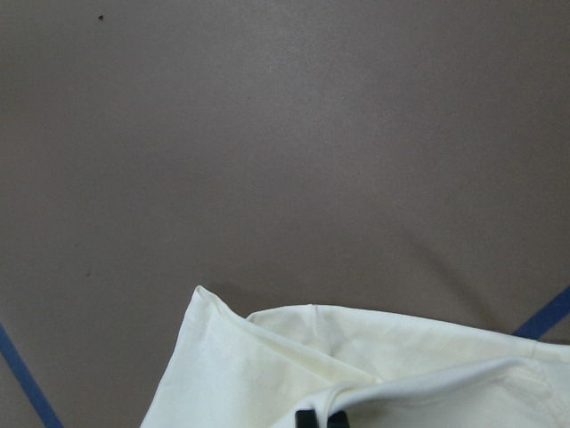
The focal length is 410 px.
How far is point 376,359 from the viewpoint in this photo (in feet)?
0.709

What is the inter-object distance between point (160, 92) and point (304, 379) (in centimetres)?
19.9

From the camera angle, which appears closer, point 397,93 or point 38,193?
point 397,93

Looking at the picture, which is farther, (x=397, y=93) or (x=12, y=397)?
(x=12, y=397)

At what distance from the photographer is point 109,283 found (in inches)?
10.26

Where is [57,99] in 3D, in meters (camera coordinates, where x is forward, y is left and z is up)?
(0.287, 0.160, 0.079)

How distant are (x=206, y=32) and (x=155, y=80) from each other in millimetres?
46

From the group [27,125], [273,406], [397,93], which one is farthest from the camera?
[27,125]

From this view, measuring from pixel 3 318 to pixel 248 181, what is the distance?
18.9 cm

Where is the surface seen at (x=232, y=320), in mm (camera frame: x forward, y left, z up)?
(235, 30, -62)

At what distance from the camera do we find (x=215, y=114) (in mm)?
262

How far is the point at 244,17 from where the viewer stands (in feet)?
0.875

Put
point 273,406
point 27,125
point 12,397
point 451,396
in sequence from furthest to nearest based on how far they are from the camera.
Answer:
1. point 27,125
2. point 12,397
3. point 273,406
4. point 451,396

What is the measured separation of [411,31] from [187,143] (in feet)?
0.498

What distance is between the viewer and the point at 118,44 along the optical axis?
283mm

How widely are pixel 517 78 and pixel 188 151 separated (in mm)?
197

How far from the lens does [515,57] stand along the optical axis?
0.753ft

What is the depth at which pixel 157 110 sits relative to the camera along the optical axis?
0.270 metres

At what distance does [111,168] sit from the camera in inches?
10.69

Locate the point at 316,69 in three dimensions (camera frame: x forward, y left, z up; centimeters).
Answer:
(25.2, -1.9, 8.7)

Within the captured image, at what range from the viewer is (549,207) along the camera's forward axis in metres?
0.216

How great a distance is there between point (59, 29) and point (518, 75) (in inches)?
11.98
